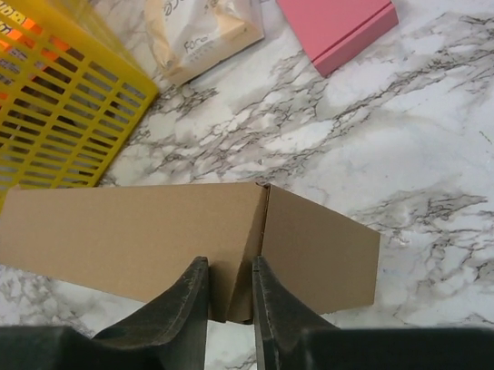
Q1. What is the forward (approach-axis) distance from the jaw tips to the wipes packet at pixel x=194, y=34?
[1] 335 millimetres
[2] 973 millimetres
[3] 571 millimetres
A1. 1

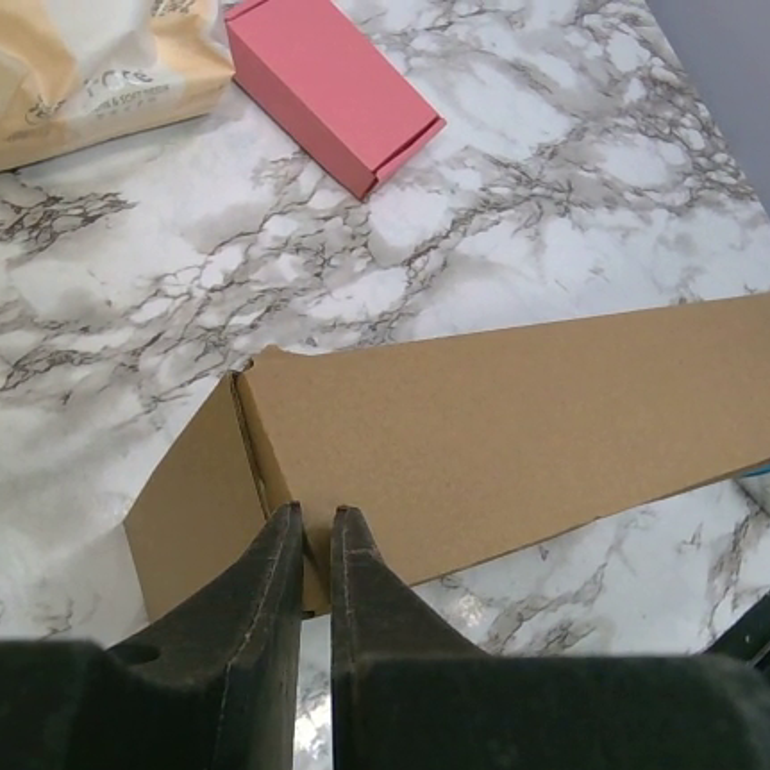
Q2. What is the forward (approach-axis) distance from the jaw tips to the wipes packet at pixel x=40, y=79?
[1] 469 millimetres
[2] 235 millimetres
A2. 2

